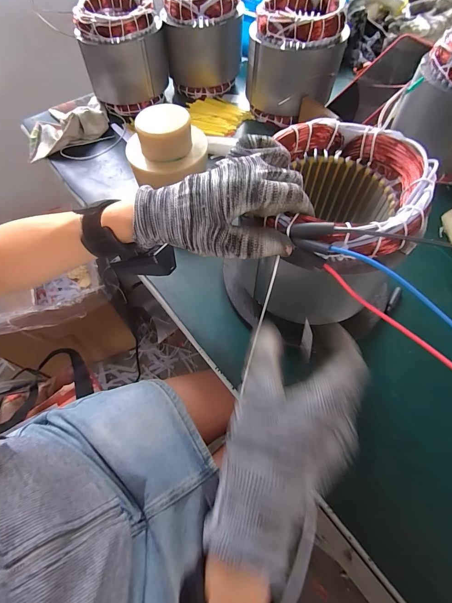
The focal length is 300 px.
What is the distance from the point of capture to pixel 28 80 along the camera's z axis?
0.727 meters

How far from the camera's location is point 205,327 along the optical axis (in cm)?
37.4

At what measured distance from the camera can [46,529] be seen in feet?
0.935

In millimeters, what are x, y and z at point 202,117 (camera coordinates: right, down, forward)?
(-51, -362, 543)

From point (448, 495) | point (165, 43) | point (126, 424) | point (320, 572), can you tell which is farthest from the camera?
point (320, 572)

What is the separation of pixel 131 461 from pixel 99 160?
487 mm

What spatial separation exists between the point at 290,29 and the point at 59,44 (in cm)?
65.1

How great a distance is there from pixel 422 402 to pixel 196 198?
12.04 inches

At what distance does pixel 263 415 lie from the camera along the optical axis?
0.664 feet

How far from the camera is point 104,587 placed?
12.72 inches

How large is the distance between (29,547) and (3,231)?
0.285 metres

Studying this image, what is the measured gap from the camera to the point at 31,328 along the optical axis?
0.693 meters

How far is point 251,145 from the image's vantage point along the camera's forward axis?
236 millimetres

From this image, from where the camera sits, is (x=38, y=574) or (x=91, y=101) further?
(x=91, y=101)

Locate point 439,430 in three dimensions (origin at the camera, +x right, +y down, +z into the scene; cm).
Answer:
(20.0, 11.8, 32.6)

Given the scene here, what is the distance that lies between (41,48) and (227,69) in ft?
1.780

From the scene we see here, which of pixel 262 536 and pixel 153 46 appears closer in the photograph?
pixel 262 536

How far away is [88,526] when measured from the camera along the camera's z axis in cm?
33.1

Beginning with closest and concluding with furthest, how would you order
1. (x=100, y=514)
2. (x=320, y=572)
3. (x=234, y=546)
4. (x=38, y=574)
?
(x=234, y=546) < (x=38, y=574) < (x=100, y=514) < (x=320, y=572)

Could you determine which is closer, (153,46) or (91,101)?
(153,46)

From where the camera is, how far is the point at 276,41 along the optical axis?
1.419 ft

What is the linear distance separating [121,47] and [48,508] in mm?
638

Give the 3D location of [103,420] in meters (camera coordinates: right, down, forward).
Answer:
(-0.190, 0.172, 0.458)
